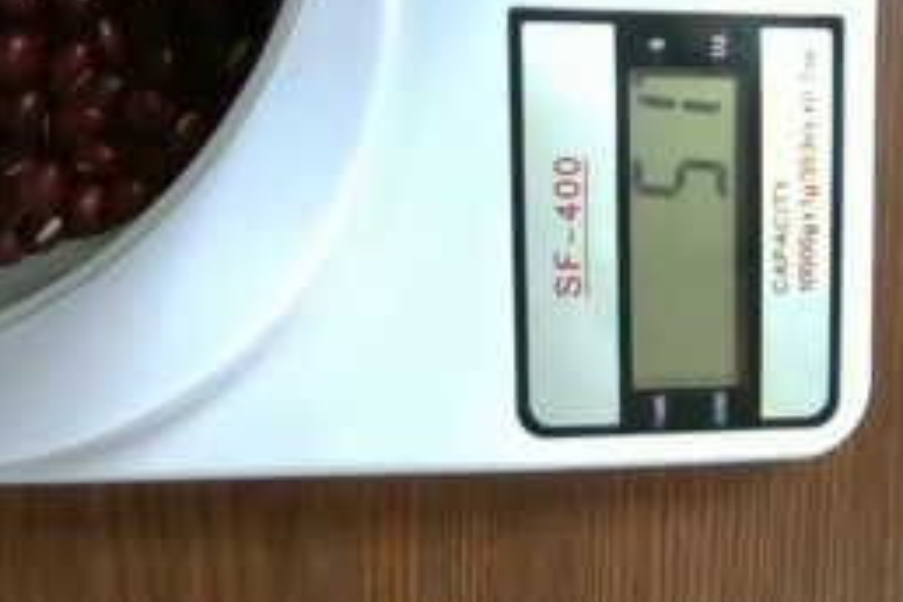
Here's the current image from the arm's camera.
Query: To centre the display in view, should the wrist camera pan left or right?
Result: right
Query: With x increasing rightward, is the step dx from the display to the image centre positive?
Result: no
